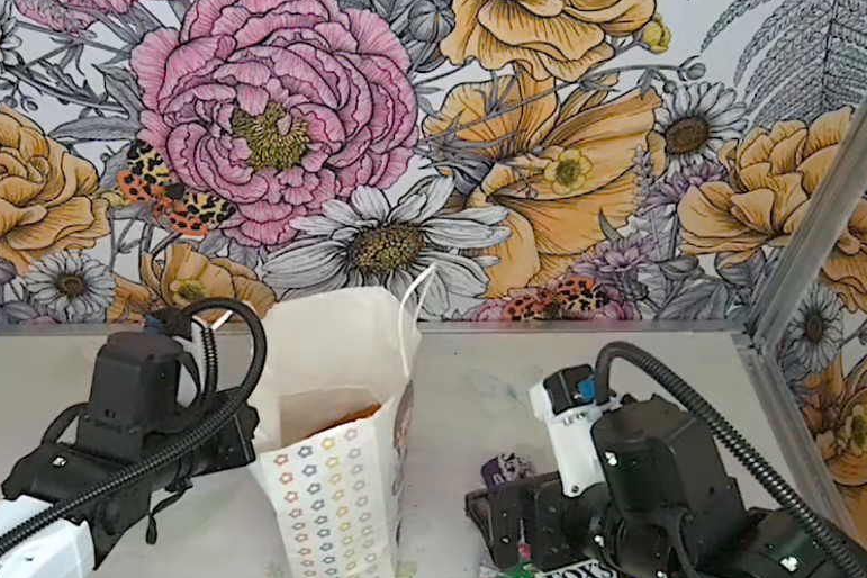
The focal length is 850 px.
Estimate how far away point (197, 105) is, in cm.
100.7
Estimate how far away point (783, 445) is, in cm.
113.7
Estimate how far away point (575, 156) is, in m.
1.068
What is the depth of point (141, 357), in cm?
60.5
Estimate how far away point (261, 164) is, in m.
1.072
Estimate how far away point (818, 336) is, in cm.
115.9
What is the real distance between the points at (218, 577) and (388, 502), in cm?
24.1
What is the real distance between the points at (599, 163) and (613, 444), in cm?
64.9
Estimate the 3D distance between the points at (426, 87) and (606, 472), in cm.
61.3
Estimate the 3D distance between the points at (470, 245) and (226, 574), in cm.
55.1
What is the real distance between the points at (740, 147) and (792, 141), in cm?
6.2
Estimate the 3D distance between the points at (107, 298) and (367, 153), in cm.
43.9
